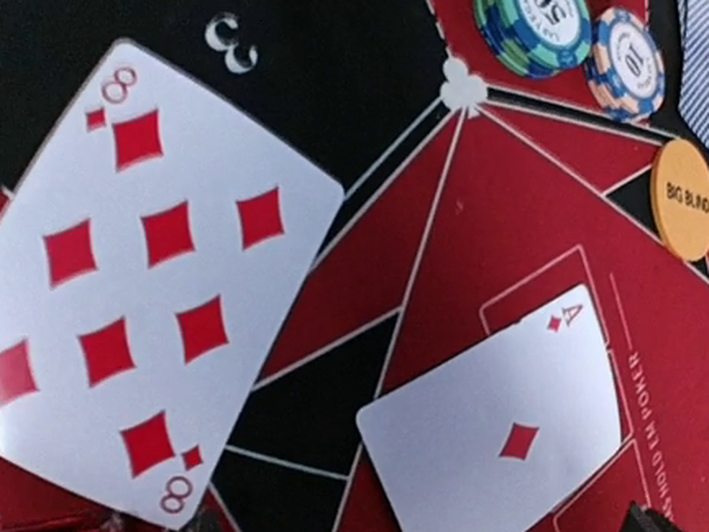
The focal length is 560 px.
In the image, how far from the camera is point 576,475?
157 millimetres

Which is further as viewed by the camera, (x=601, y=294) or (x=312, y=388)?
(x=601, y=294)

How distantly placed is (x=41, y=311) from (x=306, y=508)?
0.071 metres

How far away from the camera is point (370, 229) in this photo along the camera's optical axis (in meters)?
0.130

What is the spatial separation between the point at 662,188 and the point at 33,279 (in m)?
0.195

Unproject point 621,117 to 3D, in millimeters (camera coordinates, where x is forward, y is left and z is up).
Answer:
(172, -91, 51)

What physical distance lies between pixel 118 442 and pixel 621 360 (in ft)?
0.499

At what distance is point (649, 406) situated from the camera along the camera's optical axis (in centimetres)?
17.6

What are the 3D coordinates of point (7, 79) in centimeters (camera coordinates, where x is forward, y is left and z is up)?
(9.4, 7.1, 3.6)

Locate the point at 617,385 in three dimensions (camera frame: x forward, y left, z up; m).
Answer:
(0.168, -0.087, -0.041)

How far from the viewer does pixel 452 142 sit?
142mm

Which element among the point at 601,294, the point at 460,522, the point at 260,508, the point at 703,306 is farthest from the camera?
the point at 703,306

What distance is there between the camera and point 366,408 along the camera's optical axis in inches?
4.98

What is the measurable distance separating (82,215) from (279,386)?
2.14 inches

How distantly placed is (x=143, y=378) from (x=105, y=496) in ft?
0.086

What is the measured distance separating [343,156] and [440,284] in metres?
0.040

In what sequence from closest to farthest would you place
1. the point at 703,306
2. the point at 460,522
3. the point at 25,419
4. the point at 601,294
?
the point at 25,419, the point at 460,522, the point at 601,294, the point at 703,306

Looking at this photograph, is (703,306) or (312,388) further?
(703,306)

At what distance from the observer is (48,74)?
98mm

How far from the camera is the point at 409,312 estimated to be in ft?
0.437

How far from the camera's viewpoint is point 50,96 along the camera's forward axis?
0.323 ft

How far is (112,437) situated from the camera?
0.101 metres

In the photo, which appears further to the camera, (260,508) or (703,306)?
(703,306)
